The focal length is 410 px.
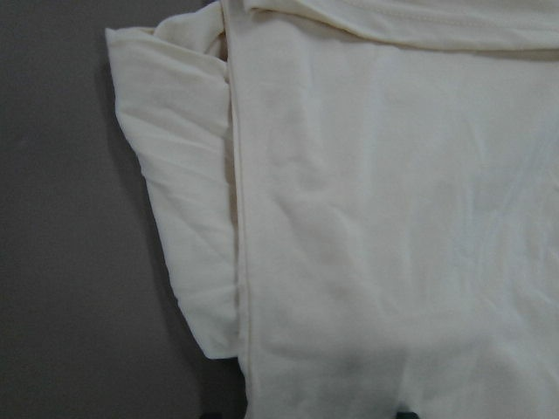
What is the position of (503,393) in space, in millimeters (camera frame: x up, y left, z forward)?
(-79, -98, 177)

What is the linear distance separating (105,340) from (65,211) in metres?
0.05

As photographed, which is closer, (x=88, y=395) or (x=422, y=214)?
(x=88, y=395)

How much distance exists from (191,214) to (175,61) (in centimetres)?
6.6

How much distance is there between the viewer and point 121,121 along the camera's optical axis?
6.57 inches

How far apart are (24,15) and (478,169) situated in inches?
8.66

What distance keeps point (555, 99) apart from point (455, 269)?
119 mm

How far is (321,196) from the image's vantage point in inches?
6.74

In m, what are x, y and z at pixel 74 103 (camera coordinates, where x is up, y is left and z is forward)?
(0.046, 0.088, 0.173)

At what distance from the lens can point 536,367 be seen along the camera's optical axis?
18.2 centimetres

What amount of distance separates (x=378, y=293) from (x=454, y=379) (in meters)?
0.05

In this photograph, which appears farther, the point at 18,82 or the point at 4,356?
the point at 18,82

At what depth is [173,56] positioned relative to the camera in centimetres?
17.2

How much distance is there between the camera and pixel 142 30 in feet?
0.60

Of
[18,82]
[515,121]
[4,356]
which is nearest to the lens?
[4,356]

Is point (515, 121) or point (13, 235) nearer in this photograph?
point (13, 235)

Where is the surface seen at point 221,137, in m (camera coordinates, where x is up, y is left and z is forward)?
(0.032, 0.025, 0.173)

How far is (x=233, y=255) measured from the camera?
162mm

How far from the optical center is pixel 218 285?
158 mm

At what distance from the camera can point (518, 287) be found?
0.619ft

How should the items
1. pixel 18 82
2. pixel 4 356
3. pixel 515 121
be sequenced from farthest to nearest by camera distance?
1. pixel 515 121
2. pixel 18 82
3. pixel 4 356

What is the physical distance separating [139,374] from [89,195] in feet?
0.24

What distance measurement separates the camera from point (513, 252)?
193 millimetres
